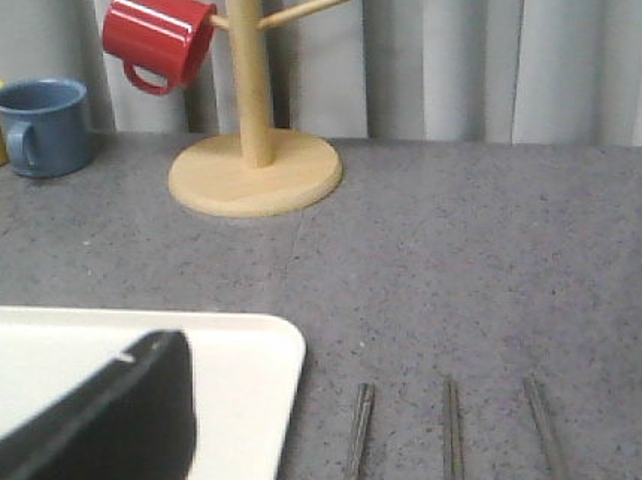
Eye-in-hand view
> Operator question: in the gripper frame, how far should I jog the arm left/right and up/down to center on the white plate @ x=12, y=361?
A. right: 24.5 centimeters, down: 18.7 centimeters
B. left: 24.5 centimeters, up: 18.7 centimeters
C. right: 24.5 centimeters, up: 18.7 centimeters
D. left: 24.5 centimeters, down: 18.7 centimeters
D.
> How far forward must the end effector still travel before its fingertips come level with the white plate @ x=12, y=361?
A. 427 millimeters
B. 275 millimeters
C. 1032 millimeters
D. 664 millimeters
B.
